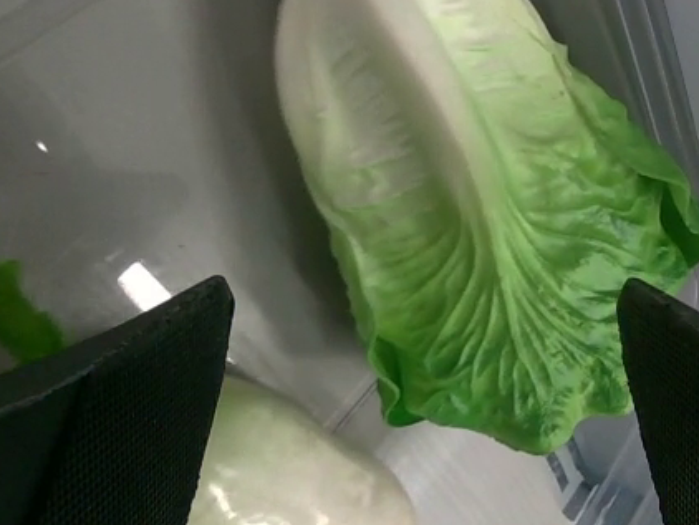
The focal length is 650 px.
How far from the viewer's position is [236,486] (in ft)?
0.652

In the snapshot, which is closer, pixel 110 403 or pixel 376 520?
pixel 110 403

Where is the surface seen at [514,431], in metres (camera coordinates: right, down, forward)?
(0.059, 0.060, 0.221)

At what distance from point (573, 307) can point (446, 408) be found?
0.059 m

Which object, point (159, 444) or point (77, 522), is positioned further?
point (159, 444)

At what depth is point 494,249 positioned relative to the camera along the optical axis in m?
0.194

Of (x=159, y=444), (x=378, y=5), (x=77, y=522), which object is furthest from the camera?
(x=378, y=5)

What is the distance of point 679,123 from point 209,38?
182 millimetres

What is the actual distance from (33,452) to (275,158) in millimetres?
179

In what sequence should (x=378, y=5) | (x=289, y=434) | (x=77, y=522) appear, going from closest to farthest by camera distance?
1. (x=77, y=522)
2. (x=378, y=5)
3. (x=289, y=434)

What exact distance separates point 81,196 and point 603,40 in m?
0.196

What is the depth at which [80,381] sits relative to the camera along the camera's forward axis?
89 mm

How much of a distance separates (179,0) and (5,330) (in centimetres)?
12.0

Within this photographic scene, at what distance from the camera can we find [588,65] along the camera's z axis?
24.4cm

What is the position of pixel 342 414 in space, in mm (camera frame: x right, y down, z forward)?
(-3, 67, 286)

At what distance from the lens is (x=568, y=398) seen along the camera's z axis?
21.6 cm

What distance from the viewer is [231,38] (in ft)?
0.761

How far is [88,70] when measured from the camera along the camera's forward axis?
0.676 ft

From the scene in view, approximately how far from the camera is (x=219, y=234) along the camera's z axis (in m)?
0.238

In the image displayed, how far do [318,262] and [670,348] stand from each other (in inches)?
6.86

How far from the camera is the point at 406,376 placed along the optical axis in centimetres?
23.2

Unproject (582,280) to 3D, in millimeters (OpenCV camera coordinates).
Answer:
(78, 5, 203)

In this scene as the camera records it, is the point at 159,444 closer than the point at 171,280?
Yes
